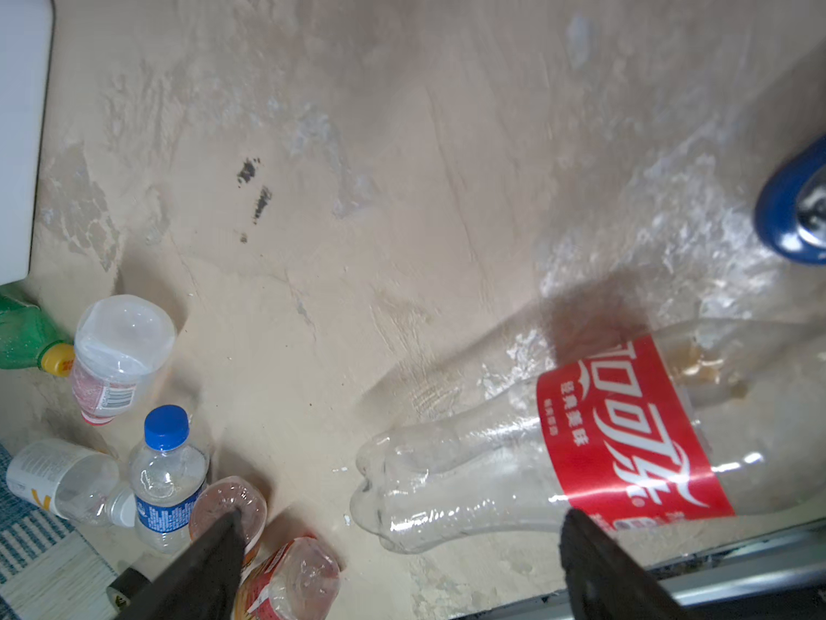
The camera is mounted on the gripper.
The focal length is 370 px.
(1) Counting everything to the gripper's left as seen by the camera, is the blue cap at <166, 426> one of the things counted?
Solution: Yes.
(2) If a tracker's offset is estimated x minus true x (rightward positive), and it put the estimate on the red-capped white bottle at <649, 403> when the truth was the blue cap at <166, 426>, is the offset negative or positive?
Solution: Positive.
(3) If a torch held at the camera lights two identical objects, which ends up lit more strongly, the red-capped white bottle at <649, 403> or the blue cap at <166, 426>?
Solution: The red-capped white bottle.
